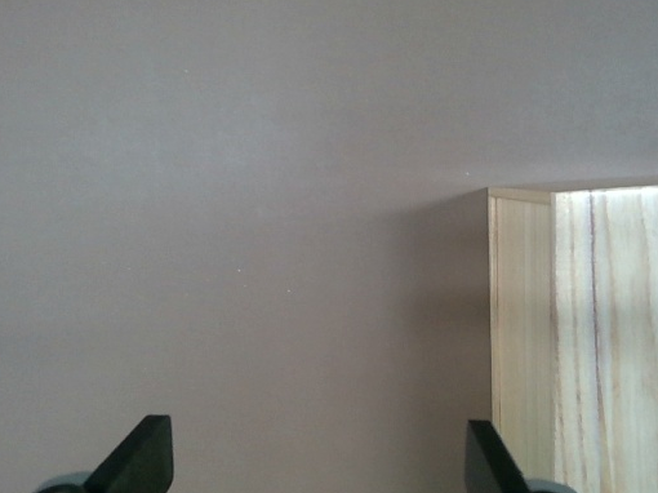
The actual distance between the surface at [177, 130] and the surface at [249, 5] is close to 167mm.
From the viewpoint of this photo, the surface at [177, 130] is 607mm away.
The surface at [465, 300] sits 611mm from the camera.
